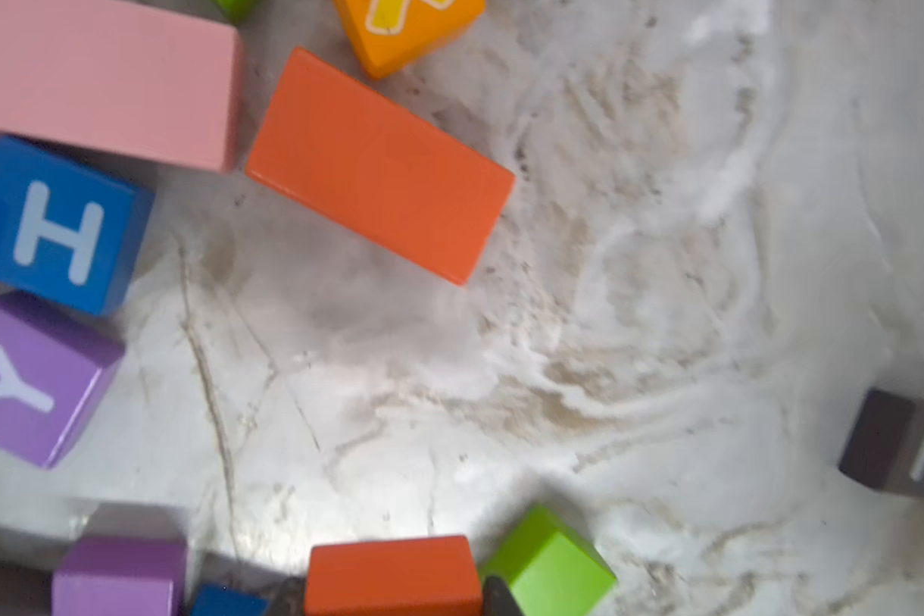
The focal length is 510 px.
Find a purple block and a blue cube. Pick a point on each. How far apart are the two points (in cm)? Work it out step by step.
Purple block: pixel (32, 373), depth ≈ 11.8 cm
Blue cube: pixel (62, 218), depth ≈ 11.2 cm
Offset in the image plane ≈ 3.4 cm
Depth offset = 11.8 − 11.2 = 0.6 cm
Straight-line distance = √(offset in the image plane² + depth offset²) = √(3.4² + 0.6²) = 3.5 cm
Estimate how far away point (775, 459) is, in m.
0.173
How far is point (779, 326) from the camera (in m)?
0.162
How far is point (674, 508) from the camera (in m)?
0.171
